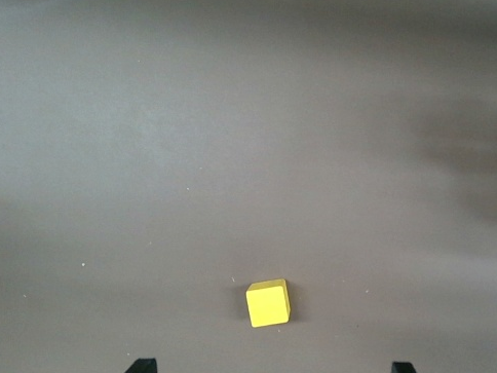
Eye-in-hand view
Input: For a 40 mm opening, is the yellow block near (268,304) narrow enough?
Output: No.
